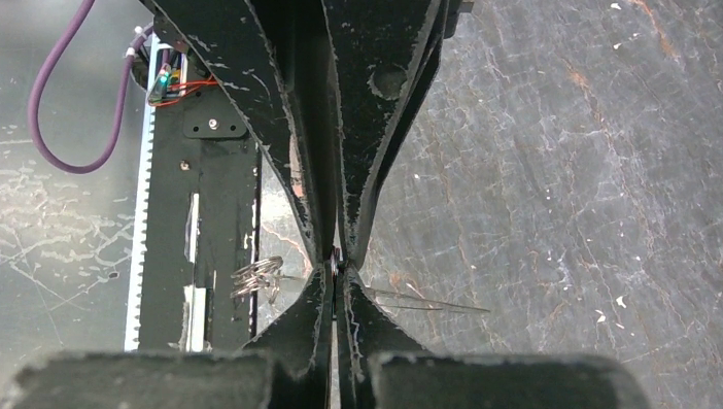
lens-to-surface at [176, 135] distance - 46.7 centimeters.
measured depth of the surface at [513, 102] - 47.5 centimeters.
distance from the surface at [91, 46] to the surface at [203, 25] - 51.6 centimeters.
the surface at [203, 25] z-depth - 8.5 centimeters.
the surface at [604, 109] z distance from camera - 47.2 centimeters.
estimated depth of the surface at [461, 90] - 47.9 centimeters.
the surface at [24, 197] camera depth - 45.5 centimeters.
